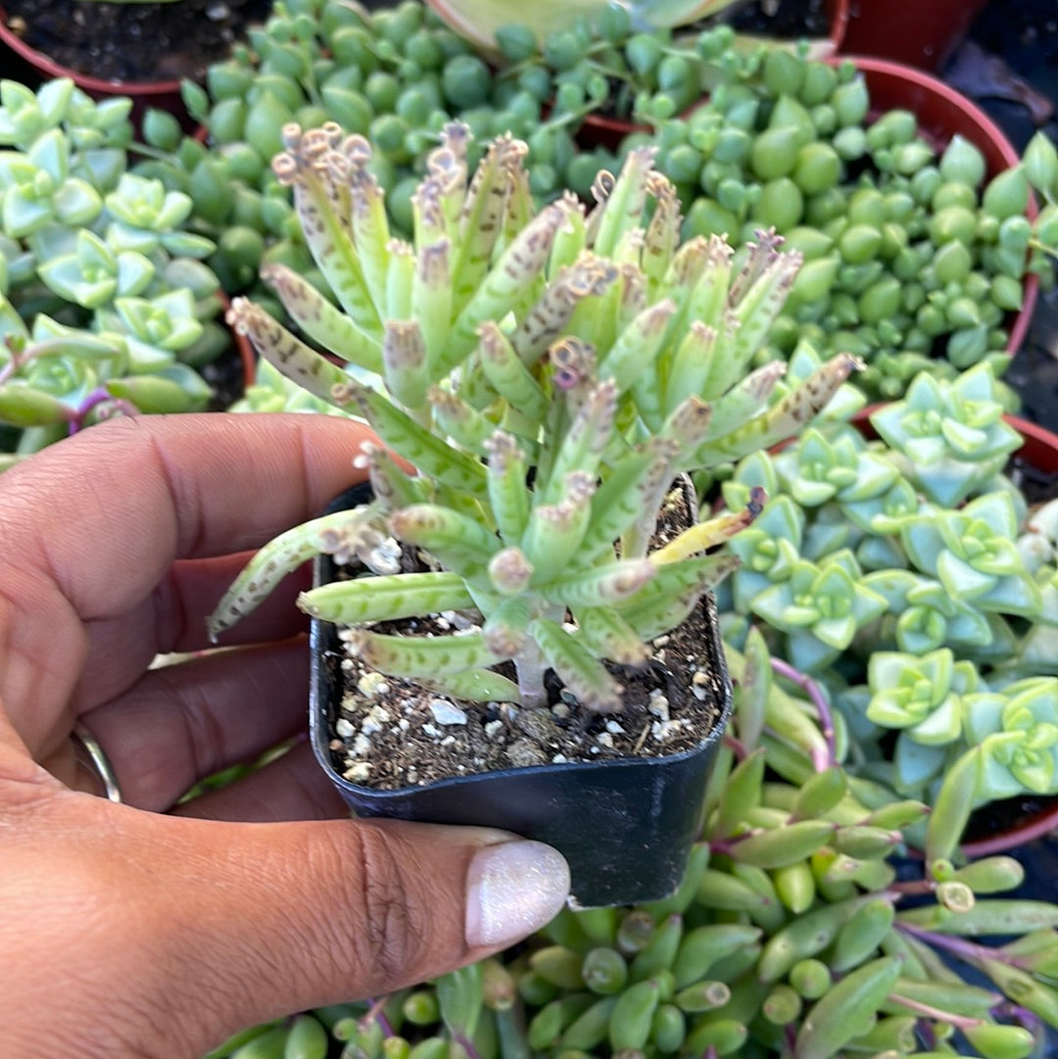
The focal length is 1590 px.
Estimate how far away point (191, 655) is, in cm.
29.6
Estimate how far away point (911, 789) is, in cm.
27.8
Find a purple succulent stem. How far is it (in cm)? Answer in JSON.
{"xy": [815, 702], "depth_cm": 28.6}
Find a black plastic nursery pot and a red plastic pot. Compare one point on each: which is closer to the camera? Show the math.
Black plastic nursery pot: pixel (551, 800), depth ~ 22.0 cm
Red plastic pot: pixel (939, 128), depth ~ 37.3 cm
Depths: 22.0 < 37.3
Closer: black plastic nursery pot
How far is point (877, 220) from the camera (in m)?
0.338
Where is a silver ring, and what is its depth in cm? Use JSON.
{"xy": [95, 760], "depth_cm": 26.6}
